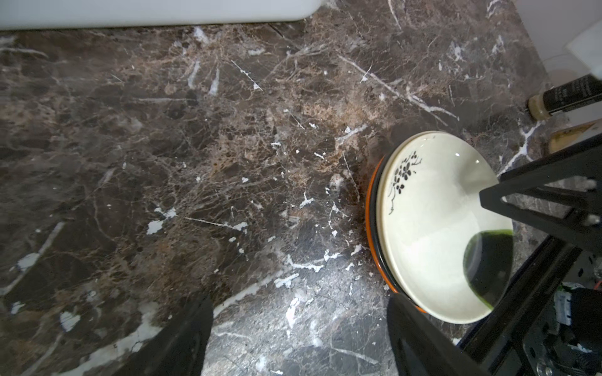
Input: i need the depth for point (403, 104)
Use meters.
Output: 0.239 meters from the camera.
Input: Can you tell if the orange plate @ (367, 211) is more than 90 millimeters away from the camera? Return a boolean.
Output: true
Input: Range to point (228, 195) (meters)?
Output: The depth is 0.162 meters.
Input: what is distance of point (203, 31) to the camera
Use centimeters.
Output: Around 17.7 centimeters.
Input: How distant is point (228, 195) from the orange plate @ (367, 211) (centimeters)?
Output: Close to 11.2 centimeters.
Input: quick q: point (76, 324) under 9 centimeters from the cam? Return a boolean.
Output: false
